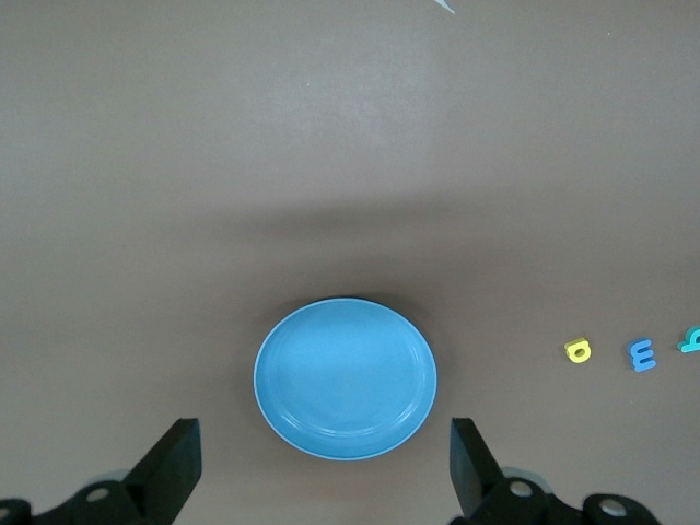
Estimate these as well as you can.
> Find out if pixel <231, 230> is farther than 35 cm from the camera
Answer yes or no.
Yes.
> depth from camera for pixel <665, 62>
(Unit: cm) Roughly is fine. Leave out the unit.
40
> I'm trying to tell which is farther from the camera, pixel <73, 148> or pixel <139, 382>.
pixel <139, 382>
> What distance separates pixel <282, 37> from the camera? (Unit: cm) Roughly is fine. Leave out the unit.
39
> Depth to pixel <269, 280>, please. (Unit: cm) Roughly is fine. Leave out the unit.
45
> Distance of pixel <231, 230> relative to pixel <139, 382>? (Unit: cm) Roughly is fine. Leave out the unit.
21
